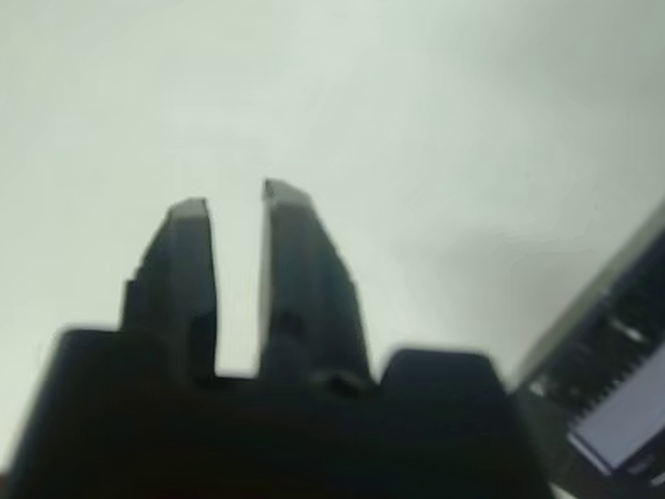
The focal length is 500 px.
### What distance is the spot at [268, 68] from the camera at? [centimetres] Return JSON.
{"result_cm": 19}

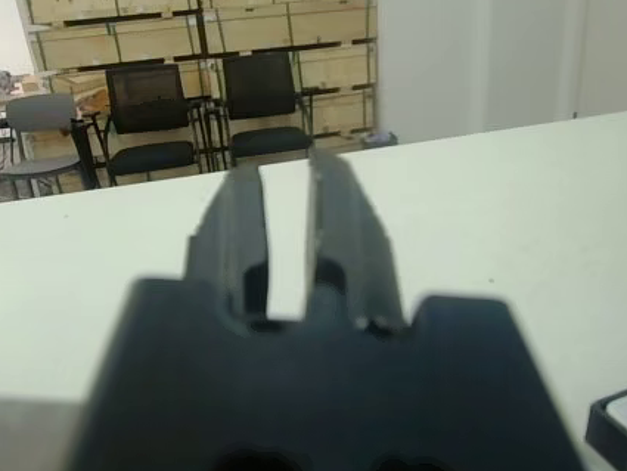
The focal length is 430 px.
### What distance is the spot at [124, 96] from the camera at? [centimetres] Return JSON.
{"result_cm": 245}

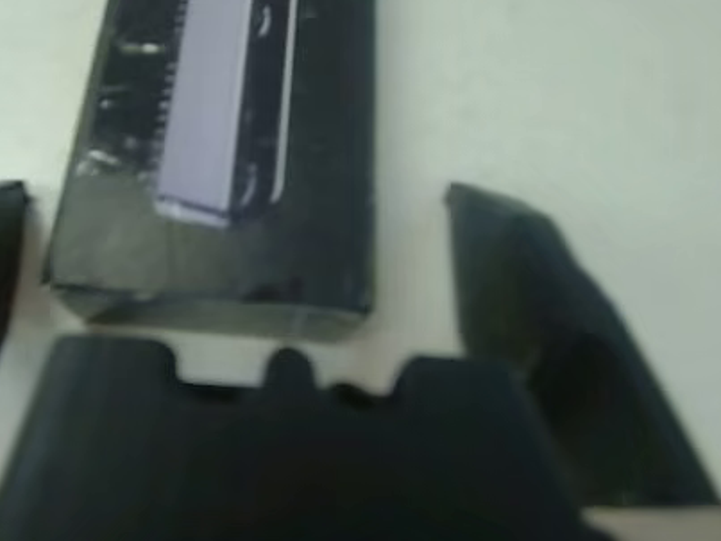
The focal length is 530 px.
### What distance is the spot at [716, 149] from the camera at? [centimetres] Return JSON.
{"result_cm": 14}

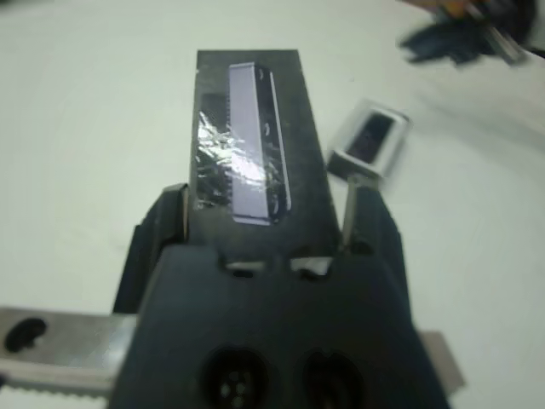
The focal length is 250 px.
### What distance is the spot at [129, 137] from the camera at? [centimetres] Return JSON.
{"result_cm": 26}

